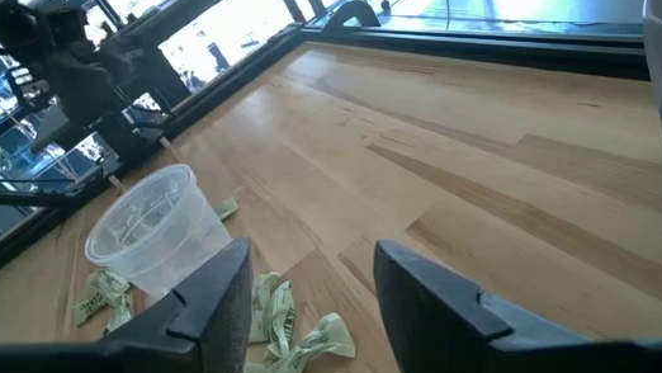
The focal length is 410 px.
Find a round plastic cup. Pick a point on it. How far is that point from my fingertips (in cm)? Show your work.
Where the fingertips would meet: pixel (315, 254), depth ≈ 10.9 cm
Round plastic cup: pixel (159, 232), depth ≈ 28.4 cm
Forward = object depth - fingertip depth = 28.4 - 10.9 = 17.5 cm
Right of the fingertips ≈ -9.1 cm
Down from the fingertips ≈ 1.5 cm
Distance = √(forward² + right² + down²) = √(17.5² + (-9.1)² + 1.5²) = 19.8 cm
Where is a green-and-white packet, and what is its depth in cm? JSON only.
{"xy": [327, 339], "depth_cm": 24.1}
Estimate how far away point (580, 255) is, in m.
0.212
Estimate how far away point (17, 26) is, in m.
0.514
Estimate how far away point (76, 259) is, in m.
0.551
